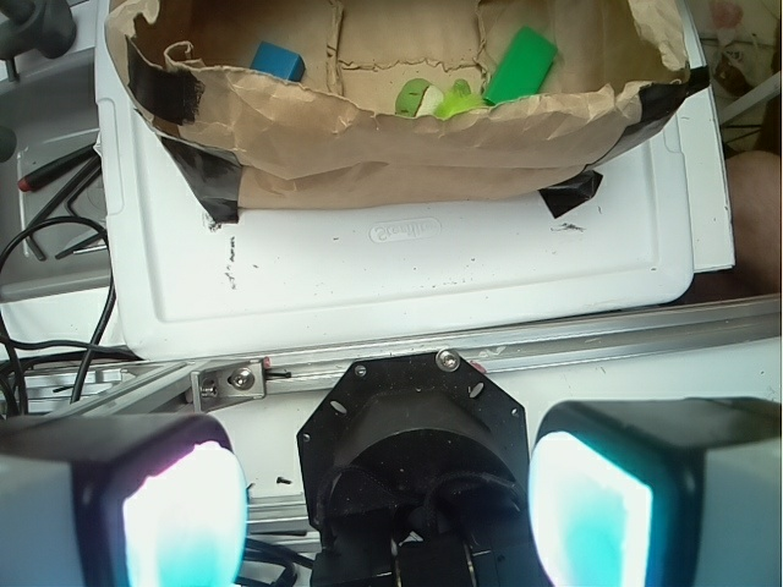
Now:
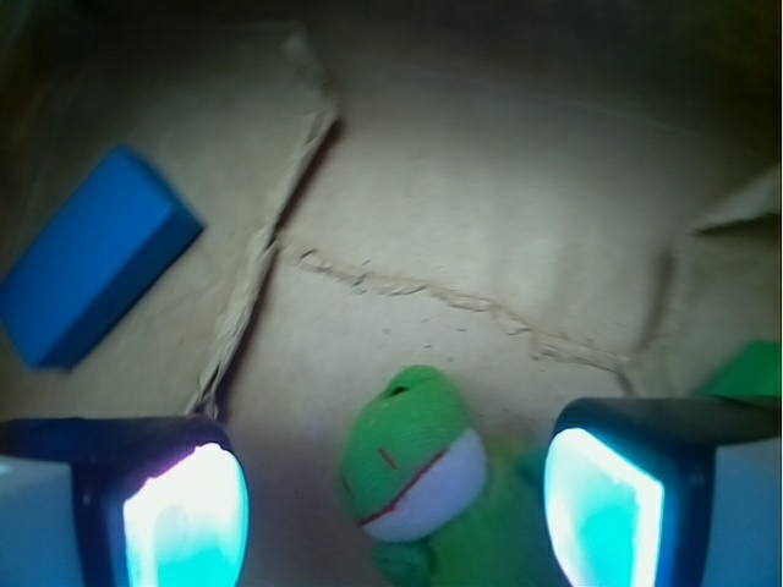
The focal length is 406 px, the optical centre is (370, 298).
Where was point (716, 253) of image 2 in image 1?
[493, 11]
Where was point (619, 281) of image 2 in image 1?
[463, 32]
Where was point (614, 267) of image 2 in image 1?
[460, 28]
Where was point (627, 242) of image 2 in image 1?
[461, 18]
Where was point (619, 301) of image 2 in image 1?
[466, 39]
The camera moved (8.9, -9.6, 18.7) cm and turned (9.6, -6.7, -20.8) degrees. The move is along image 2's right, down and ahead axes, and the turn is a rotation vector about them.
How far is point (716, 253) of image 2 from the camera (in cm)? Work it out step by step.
Same point in image 1: (493, 11)
Lens distortion: too large to triangulate
Depth by eye ≈ 9.7 cm
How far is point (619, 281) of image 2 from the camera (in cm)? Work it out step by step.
Same point in image 1: (463, 32)
Lens distortion: too large to triangulate
Depth by eye ≈ 10.2 cm
